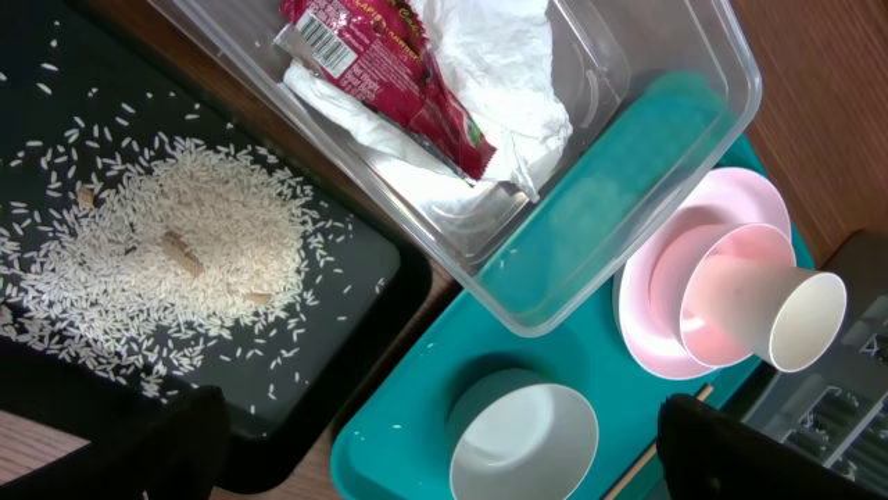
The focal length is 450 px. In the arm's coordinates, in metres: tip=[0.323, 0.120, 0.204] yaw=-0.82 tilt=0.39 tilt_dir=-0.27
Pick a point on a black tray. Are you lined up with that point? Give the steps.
Black tray: at (53, 393)
Going straight down, the gripper lands at: (334, 225)
Offset right in the picture ≈ -0.163 m
Offset up in the picture ≈ -0.088 m
Picture right, in the arm's axes = (cos(yaw), sin(yaw)) = (cos(-0.82), sin(-0.82)) = (0.682, -0.731)
Picture up, in the arm's axes = (-sin(yaw), cos(yaw)) = (0.731, 0.682)
Move = offset right * picture right + offset up * picture up = -0.163 * (0.682, -0.731) + (-0.088) * (0.731, 0.682) = (-0.175, 0.059) m
New position = tip + move = (0.323, 0.120) + (-0.175, 0.059) = (0.148, 0.179) m
Distance to move = sqrt((-0.175)^2 + 0.059^2) = 0.185 m
Lined up (within 0.02 m)? 0.185 >= 0.02, so no
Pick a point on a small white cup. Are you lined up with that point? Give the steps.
Small white cup: at (772, 304)
Going straight down, the gripper lands at: (334, 225)
Offset right in the picture ≈ 0.284 m
Offset up in the picture ≈ -0.055 m
Picture right, in the arm's axes = (cos(yaw), sin(yaw)) = (cos(-0.82), sin(-0.82)) = (0.682, -0.731)
Picture up, in the arm's axes = (-sin(yaw), cos(yaw)) = (0.731, 0.682)
Move = offset right * picture right + offset up * picture up = 0.284 * (0.682, -0.731) + (-0.055) * (0.731, 0.682) = (0.153, -0.245) m
New position = tip + move = (0.323, 0.120) + (0.153, -0.245) = (0.476, -0.125) m
Distance to move = sqrt(0.153^2 + (-0.245)^2) = 0.289 m
Lined up (within 0.02 m)? 0.289 >= 0.02, so no
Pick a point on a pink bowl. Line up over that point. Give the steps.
Pink bowl: at (756, 242)
Going straight down, the gripper lands at: (334, 225)
Offset right in the picture ≈ 0.322 m
Offset up in the picture ≈ -0.024 m
Picture right, in the arm's axes = (cos(yaw), sin(yaw)) = (cos(-0.82), sin(-0.82)) = (0.682, -0.731)
Picture up, in the arm's axes = (-sin(yaw), cos(yaw)) = (0.731, 0.682)
Move = offset right * picture right + offset up * picture up = 0.322 * (0.682, -0.731) + (-0.024) * (0.731, 0.682) = (0.202, -0.252) m
New position = tip + move = (0.323, 0.120) + (0.202, -0.252) = (0.525, -0.132) m
Distance to move = sqrt(0.202^2 + (-0.252)^2) = 0.323 m
Lined up before the move (within 0.02 m)? 0.323 >= 0.02, so no
